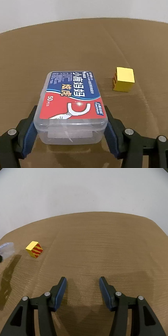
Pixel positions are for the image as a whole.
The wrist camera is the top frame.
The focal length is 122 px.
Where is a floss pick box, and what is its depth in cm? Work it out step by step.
Location: (71, 101)
Edges: (36, 108), (104, 108)
Apparent size = 104 - 36 = 68 px
Physical size ≈ 5.5 cm
Distance from the camera = focal length · physical size / apparent size = 122 · 5.5 / 68 = 9.9 cm
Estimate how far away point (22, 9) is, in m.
0.40
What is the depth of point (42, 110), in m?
0.09
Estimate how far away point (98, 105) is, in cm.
9.7
